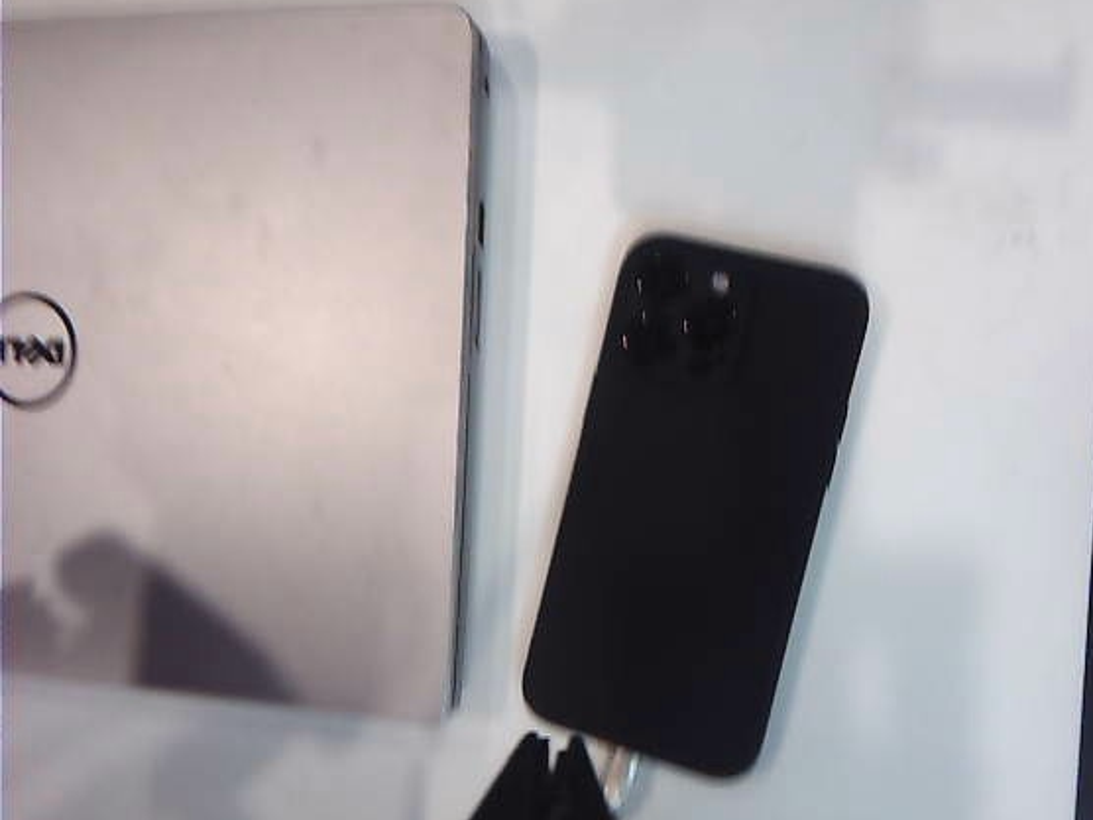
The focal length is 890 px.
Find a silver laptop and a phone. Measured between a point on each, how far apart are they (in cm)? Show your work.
Silver laptop: pixel (246, 217), depth ≈ 30.1 cm
Phone: pixel (732, 349), depth ≈ 28.1 cm
Offset in the image plane ≈ 16.7 cm
Depth offset = 30.1 - 28.1 = 2.0 cm
Distance = √(offset in the image plane² + depth offset²) = √(16.7² + 2.0²) = 16.8 cm
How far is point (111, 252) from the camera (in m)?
0.311
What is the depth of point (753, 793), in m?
0.292
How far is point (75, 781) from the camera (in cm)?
33.9
